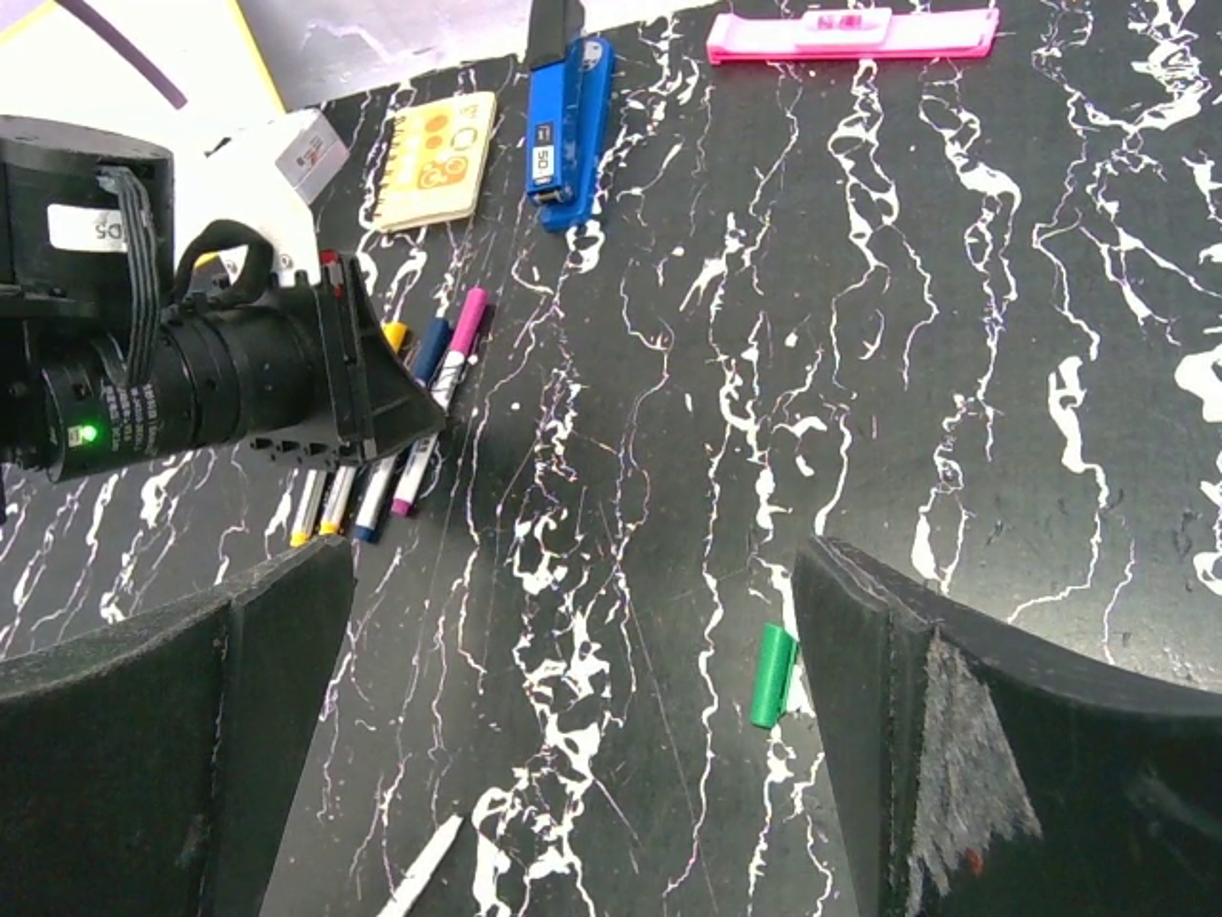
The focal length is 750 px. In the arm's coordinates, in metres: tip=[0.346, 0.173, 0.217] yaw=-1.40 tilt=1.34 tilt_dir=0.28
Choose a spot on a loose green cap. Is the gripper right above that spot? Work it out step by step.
Loose green cap: pixel (770, 677)
Where the gripper would land: (775, 684)
Gap right in the picture ≈ -0.001 m
Gap up in the picture ≈ 0.003 m
Picture right, in the arm's axes = (cos(yaw), sin(yaw)) = (cos(-1.40), sin(-1.40)) = (0.170, -0.985)
Picture up, in the arm's axes = (-sin(yaw), cos(yaw)) = (0.985, 0.170)
Move = gap right × picture right + gap up × picture up = -0.001 × (0.170, -0.985) + 0.003 × (0.985, 0.170) = (0.003, 0.001) m
Goal = tip + move = (0.346, 0.173) + (0.003, 0.001) = (0.349, 0.174) m
Distance to move = √(0.003² + 0.001²) = 0.003 m
Lined up (within 0.02 m)? 0.003 < 0.02, so yes
